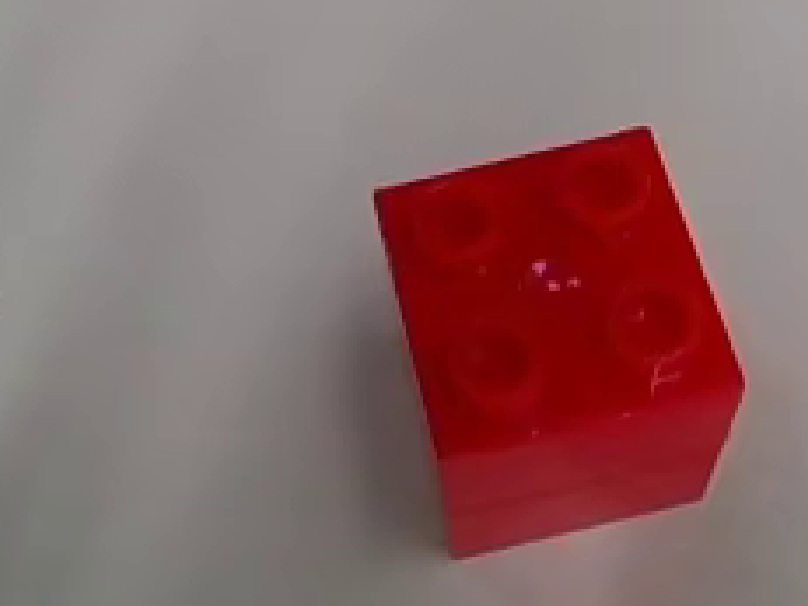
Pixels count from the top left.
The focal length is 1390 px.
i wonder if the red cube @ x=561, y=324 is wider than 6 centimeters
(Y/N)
N
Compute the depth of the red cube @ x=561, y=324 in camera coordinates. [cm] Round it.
13 centimeters
